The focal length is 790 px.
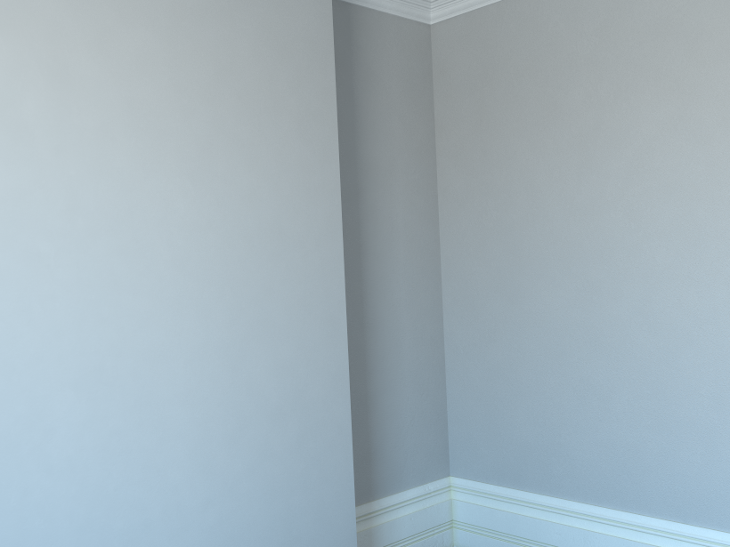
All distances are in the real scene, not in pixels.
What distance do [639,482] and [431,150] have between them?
1.85 metres

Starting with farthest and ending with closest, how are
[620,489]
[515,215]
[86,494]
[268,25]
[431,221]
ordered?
[431,221], [515,215], [620,489], [268,25], [86,494]

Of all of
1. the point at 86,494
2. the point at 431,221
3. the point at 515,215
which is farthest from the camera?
the point at 431,221

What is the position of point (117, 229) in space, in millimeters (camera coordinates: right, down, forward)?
(-788, -142, 2524)

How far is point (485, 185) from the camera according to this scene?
150 inches

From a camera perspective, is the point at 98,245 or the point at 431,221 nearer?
the point at 98,245

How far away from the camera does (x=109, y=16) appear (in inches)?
99.5

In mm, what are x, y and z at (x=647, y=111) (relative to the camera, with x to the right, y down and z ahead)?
(1141, -653, 3199)

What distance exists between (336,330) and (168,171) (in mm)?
933

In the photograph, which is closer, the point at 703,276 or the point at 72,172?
the point at 72,172

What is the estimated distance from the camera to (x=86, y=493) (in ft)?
7.95

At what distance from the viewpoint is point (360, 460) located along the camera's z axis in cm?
360

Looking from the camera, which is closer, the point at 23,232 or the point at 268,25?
the point at 23,232

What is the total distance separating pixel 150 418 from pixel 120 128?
0.94 meters

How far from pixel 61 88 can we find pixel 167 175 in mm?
425

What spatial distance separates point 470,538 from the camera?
3887 millimetres

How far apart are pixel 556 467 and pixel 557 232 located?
41.9 inches

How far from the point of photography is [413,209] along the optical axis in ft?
12.8

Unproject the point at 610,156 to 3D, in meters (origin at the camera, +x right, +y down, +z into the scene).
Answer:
(1.03, -0.49, 3.33)

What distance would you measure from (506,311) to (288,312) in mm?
1216

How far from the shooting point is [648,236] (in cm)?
321

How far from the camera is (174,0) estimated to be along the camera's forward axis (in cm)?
269

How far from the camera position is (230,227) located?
2.82 metres
